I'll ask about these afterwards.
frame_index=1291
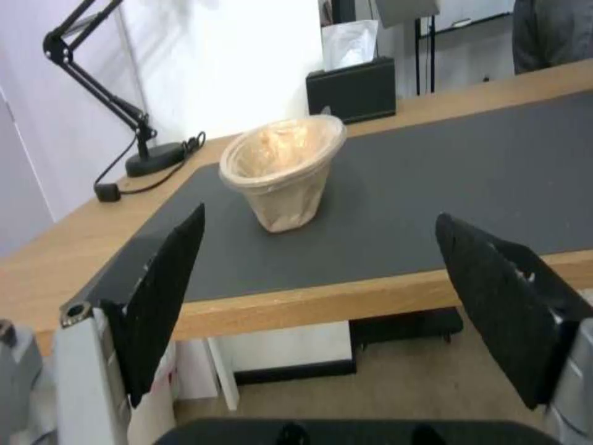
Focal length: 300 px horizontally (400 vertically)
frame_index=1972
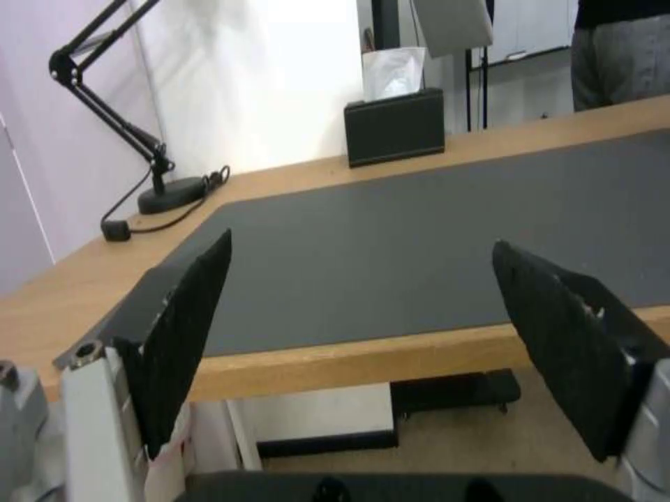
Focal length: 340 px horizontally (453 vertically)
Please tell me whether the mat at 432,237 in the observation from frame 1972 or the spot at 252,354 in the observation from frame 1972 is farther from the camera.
mat at 432,237 in the observation from frame 1972
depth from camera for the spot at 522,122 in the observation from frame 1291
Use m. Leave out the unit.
0.482
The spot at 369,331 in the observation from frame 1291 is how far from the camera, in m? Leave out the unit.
1.287
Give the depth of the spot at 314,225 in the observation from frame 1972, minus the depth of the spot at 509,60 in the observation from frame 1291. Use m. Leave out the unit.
-2.094
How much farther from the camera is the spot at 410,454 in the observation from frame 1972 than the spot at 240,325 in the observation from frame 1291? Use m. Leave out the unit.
0.853
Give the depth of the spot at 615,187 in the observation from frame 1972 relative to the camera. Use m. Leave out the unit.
0.404
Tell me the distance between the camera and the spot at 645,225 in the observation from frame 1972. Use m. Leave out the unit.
0.323
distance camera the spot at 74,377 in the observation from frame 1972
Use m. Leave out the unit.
0.070
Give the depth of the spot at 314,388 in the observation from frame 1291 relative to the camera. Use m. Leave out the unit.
1.180
